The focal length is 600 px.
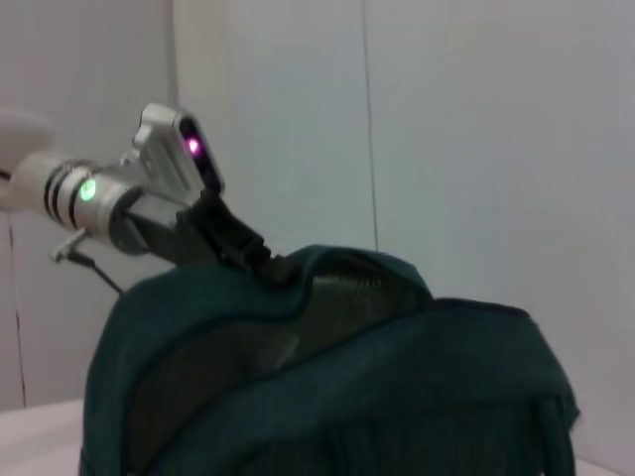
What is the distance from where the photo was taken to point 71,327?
1304 mm

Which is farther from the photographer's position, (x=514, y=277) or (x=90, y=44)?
(x=90, y=44)

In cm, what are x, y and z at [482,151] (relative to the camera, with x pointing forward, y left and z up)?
(52.5, -13.8, 7.7)

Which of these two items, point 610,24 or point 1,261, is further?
point 1,261

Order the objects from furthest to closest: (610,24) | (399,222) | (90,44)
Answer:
(90,44) → (399,222) → (610,24)

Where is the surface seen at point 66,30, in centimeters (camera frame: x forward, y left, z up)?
(120.8, 51.2, 41.8)

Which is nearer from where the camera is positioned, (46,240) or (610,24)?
(610,24)

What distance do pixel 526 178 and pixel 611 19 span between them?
131mm

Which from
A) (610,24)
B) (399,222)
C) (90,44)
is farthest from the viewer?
(90,44)

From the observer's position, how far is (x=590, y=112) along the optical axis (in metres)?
0.447

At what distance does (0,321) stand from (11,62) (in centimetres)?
52.9

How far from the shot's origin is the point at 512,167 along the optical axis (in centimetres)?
50.3

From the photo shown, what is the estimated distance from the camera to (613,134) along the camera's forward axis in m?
0.435

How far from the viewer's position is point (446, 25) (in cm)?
54.2

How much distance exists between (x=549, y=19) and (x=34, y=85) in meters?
1.057

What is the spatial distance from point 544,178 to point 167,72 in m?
0.973

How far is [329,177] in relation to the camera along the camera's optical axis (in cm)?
70.4

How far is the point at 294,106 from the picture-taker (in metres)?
0.758

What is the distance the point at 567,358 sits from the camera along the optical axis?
0.478 meters

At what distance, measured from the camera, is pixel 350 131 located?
26.18 inches

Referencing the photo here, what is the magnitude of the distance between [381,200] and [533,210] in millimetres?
180

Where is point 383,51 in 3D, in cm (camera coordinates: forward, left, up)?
(61.0, -6.0, 19.1)

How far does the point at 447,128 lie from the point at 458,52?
67 mm
